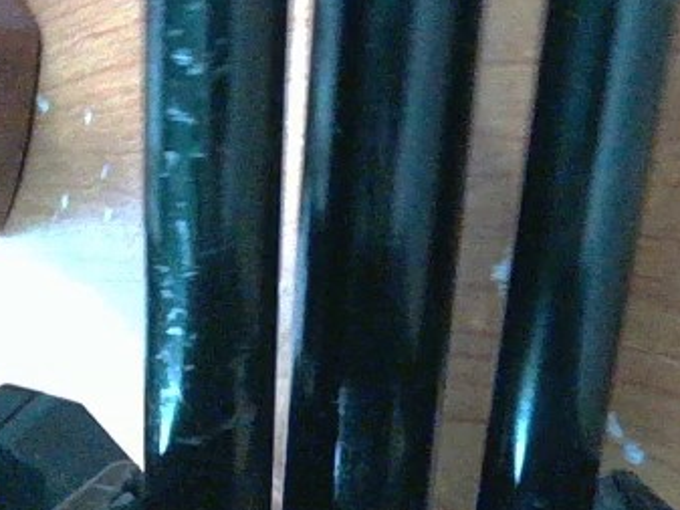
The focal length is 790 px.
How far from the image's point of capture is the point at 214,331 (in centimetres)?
7.8

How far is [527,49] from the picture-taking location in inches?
4.17

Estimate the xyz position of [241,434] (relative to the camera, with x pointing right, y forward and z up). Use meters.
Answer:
(-0.010, 0.082, -0.018)

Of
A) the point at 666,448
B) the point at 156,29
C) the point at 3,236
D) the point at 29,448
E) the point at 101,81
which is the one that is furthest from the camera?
the point at 3,236

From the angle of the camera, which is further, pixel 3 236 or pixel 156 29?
pixel 3 236

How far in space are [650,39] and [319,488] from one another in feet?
0.192

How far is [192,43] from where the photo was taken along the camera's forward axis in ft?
0.220

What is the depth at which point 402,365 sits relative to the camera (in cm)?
8.3

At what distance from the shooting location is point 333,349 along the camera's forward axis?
0.082 metres

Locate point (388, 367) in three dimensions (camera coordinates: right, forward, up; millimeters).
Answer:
(5, 82, -12)

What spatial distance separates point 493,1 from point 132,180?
119 millimetres

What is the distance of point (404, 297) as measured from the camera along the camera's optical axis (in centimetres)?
8.1

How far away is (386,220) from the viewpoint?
0.078 meters

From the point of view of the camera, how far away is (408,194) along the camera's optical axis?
77 mm

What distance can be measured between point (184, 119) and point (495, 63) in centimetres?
5.6

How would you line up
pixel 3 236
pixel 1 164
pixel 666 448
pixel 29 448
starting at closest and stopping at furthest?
pixel 666 448 < pixel 29 448 < pixel 1 164 < pixel 3 236

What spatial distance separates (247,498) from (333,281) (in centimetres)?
2.5

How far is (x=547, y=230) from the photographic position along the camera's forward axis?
0.082 metres

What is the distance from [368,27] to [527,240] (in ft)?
0.094

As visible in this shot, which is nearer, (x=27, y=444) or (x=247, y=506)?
(x=247, y=506)

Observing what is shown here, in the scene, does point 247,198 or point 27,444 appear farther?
point 27,444

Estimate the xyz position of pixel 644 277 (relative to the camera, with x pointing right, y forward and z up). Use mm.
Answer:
(38, 98, -3)
